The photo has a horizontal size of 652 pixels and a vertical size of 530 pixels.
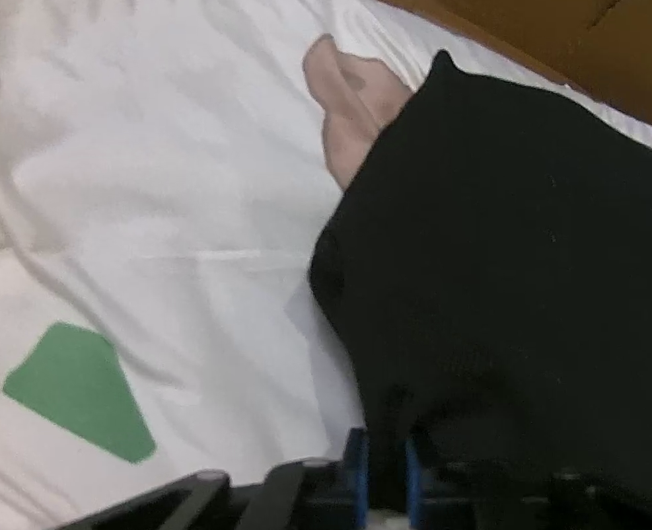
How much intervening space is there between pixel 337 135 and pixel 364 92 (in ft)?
0.15

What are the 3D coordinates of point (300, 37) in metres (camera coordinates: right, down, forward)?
(-0.019, -0.141, 0.281)

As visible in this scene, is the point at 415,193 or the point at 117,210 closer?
the point at 117,210

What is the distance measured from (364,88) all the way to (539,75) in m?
0.24

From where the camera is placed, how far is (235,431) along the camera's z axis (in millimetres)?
164

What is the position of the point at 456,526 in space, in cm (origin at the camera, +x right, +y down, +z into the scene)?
(2.7, 5.5, 9.0)

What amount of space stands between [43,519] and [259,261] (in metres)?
0.13

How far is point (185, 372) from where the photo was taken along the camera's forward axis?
0.17 meters

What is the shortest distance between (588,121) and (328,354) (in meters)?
0.23

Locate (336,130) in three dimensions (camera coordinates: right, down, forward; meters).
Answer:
(0.004, -0.071, 0.253)

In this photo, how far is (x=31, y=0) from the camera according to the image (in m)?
0.21

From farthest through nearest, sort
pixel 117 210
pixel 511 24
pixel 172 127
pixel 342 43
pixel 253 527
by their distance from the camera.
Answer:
pixel 511 24 > pixel 342 43 > pixel 172 127 > pixel 117 210 > pixel 253 527

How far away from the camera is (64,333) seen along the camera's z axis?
6.16 inches

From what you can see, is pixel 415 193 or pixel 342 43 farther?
pixel 342 43

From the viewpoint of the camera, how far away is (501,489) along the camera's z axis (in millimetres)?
87

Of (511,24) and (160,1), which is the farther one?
(511,24)

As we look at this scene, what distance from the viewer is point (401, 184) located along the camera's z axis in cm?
21.6

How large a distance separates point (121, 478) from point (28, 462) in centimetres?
3.3

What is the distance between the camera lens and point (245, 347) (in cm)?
18.1

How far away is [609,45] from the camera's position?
1.425 feet

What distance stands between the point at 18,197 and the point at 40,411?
85 millimetres

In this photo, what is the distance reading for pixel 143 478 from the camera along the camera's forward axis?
0.470ft

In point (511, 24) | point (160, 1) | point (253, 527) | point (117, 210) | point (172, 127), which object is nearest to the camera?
point (253, 527)
